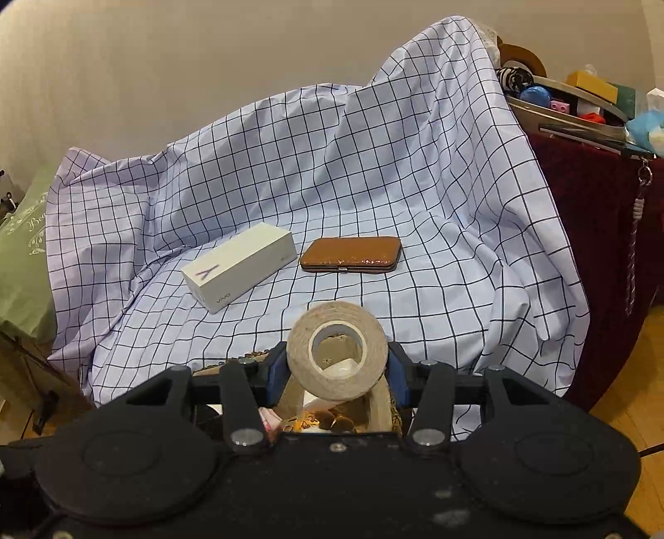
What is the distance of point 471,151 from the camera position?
44.3 centimetres

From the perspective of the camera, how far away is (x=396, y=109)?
54.1 cm

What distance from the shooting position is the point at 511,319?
12.33 inches

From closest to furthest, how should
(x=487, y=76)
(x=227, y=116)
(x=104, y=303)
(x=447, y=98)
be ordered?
1. (x=487, y=76)
2. (x=104, y=303)
3. (x=447, y=98)
4. (x=227, y=116)

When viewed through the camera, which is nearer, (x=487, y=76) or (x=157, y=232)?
(x=487, y=76)

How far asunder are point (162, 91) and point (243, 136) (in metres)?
0.255

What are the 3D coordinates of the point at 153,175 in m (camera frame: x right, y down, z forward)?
(-0.464, -0.239, 0.641)

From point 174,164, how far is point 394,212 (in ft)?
1.677

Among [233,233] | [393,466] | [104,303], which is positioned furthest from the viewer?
[233,233]

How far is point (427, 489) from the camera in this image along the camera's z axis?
0.139 ft

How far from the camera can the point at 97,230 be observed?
1.646 feet

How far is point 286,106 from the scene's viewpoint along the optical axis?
22.98 inches

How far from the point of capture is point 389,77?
1.688 feet

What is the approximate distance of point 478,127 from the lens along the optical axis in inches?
15.99

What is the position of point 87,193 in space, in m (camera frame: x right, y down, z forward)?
(-0.604, -0.187, 0.538)

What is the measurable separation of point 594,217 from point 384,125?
0.427 m

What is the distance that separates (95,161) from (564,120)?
3.259ft

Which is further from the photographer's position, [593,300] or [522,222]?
[522,222]

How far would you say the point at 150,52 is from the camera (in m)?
0.486

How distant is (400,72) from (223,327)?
55.3cm

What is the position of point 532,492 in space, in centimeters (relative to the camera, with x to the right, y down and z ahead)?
(3.2, 3.8, 3.5)

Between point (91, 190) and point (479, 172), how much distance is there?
0.822m

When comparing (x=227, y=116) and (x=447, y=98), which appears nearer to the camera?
(x=447, y=98)
